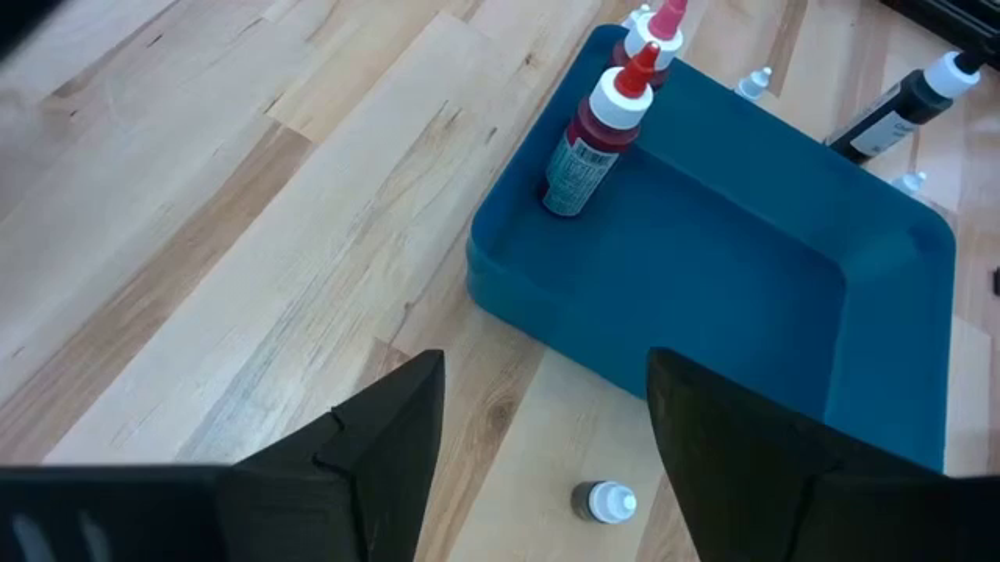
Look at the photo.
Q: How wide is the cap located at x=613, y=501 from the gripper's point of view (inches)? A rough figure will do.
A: Looks like 1 in.
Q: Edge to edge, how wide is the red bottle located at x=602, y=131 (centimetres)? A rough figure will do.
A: Around 3 cm across.
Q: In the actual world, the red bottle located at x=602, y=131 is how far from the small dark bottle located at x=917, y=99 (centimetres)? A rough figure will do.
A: My estimate is 26 cm.
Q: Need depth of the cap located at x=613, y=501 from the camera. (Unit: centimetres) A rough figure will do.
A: About 23 cm.
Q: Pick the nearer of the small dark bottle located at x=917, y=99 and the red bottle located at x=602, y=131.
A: The red bottle sits closer.
